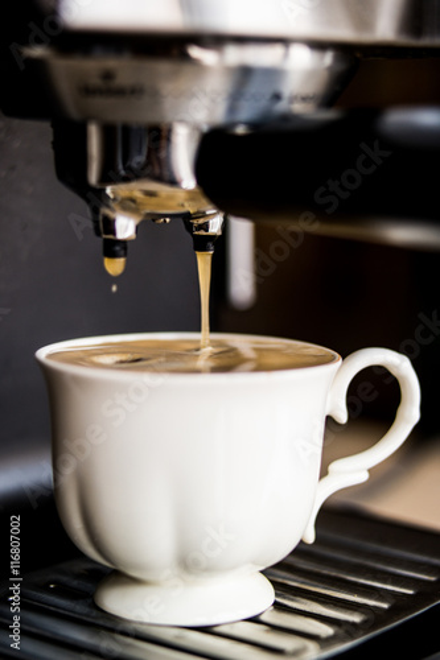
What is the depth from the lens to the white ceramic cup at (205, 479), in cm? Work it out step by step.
Edge pixels: (50, 417), (420, 417)
Actual size across the line of sight ≈ 9.9 cm
Apparent size = 420 - 50 = 370 px
Focal length ≈ 1800 px
Depth = focal length × actual size / apparent size = 1800 × 9.9 / 370 = 48.2 cm
